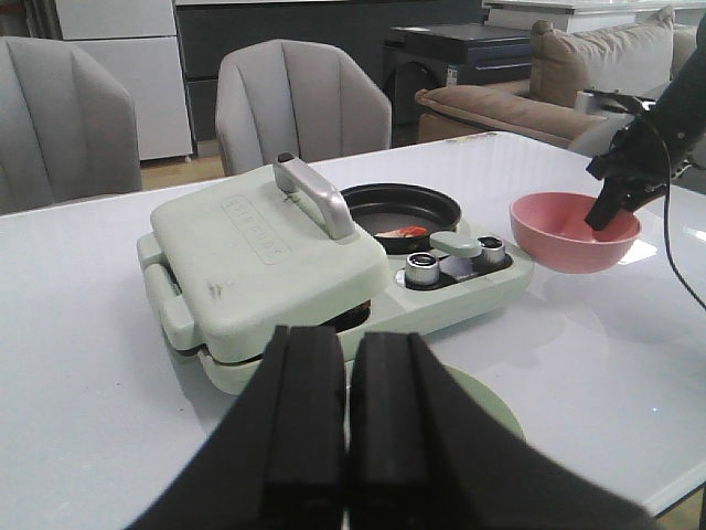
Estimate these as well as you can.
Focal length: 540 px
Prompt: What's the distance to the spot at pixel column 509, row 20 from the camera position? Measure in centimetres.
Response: Roughly 249.5 cm from the viewpoint.

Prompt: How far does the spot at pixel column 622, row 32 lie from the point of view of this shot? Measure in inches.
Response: Roughly 78.2 in from the viewpoint.

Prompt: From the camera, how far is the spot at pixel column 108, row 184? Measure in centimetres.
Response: Looks like 167.4 cm.

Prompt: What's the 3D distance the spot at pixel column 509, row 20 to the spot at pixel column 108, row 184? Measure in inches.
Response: They're about 73.8 in apart.

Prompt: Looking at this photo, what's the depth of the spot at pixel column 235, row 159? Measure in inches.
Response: About 52.5 in.

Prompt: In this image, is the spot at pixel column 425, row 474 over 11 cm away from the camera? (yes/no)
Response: no

